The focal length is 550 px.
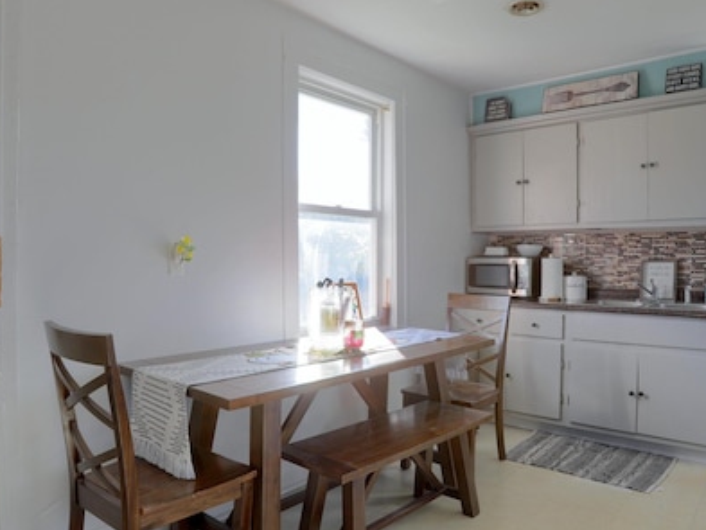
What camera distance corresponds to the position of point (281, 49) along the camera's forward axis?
2909mm

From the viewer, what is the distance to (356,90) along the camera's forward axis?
3.37 m

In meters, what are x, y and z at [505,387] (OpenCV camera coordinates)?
(1.10, 0.87, 3.85)

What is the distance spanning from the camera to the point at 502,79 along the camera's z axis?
3956 mm

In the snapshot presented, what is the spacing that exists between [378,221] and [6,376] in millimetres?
2203

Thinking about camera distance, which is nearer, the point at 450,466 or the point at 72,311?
the point at 72,311

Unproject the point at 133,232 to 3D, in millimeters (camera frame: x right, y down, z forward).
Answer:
(-888, -133, 2373)

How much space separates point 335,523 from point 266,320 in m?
1.02

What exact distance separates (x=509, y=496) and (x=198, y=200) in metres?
2.10

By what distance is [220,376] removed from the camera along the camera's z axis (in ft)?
6.71

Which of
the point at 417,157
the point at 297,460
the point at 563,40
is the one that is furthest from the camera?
the point at 417,157

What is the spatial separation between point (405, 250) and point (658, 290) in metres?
1.75

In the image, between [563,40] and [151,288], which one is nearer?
[151,288]

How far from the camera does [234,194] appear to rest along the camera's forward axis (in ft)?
8.89

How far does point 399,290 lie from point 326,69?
1439 mm

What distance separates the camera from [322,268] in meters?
3.30

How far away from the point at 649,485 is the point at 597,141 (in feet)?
7.21

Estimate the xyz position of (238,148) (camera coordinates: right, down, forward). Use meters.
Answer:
(-0.54, -0.56, 2.72)

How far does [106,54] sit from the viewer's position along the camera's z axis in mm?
2294

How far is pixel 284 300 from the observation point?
2917 mm

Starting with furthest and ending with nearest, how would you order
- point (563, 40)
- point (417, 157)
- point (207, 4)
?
point (417, 157) > point (563, 40) > point (207, 4)

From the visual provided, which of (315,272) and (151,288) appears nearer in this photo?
(151,288)

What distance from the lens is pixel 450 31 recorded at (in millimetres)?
3124
